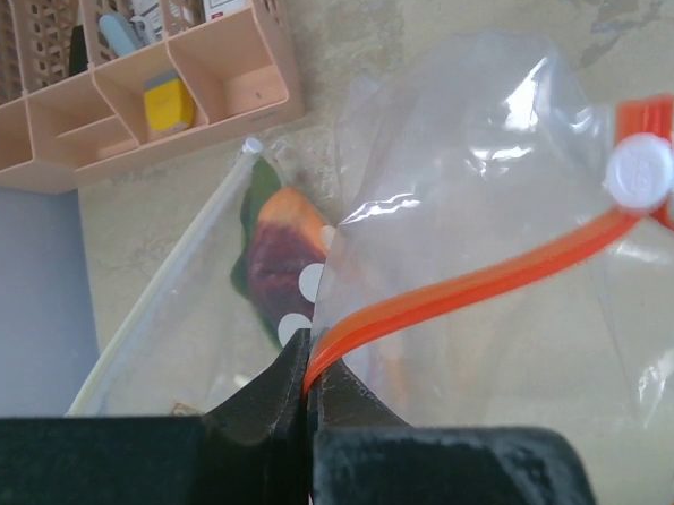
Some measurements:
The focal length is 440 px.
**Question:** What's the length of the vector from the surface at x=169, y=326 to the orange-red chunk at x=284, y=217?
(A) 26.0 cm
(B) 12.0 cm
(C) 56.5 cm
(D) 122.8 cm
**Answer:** B

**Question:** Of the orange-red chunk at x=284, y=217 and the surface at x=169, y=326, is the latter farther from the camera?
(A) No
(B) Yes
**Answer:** A

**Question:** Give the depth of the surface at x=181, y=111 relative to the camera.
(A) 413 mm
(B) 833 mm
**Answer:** A

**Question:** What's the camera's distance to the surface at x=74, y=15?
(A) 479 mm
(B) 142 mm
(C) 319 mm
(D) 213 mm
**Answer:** A

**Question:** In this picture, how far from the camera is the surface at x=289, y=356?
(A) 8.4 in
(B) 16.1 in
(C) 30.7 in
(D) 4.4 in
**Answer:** D

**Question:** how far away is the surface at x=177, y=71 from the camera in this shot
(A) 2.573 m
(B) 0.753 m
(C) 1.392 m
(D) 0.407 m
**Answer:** D

